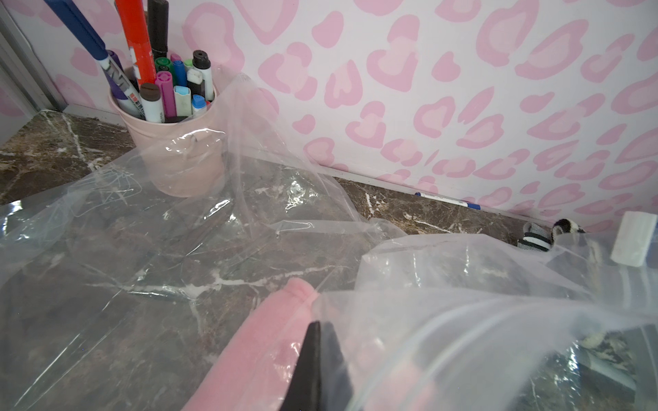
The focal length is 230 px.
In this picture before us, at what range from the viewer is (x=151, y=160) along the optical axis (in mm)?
249

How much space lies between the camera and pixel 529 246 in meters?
0.41

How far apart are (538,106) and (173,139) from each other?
47.4cm

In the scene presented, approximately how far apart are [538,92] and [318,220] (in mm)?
345

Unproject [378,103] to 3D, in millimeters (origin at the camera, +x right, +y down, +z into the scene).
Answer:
(83, -138, 335)

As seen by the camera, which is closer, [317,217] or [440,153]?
[317,217]

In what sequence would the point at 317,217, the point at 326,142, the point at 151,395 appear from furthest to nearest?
the point at 326,142 > the point at 317,217 > the point at 151,395

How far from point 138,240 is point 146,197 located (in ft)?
0.18

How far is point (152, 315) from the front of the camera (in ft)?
0.77

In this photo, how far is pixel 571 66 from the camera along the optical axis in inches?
11.31

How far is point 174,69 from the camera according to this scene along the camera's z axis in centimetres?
21.5

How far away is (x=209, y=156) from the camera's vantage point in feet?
0.89

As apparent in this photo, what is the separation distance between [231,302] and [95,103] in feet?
1.20

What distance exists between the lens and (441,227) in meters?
0.41

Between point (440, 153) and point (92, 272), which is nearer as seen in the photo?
point (92, 272)

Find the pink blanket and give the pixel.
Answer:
(256,355)

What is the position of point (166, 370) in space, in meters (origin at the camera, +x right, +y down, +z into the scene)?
(-0.146, 0.146, 0.216)

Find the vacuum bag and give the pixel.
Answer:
(445, 320)

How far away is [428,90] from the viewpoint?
31.8 centimetres
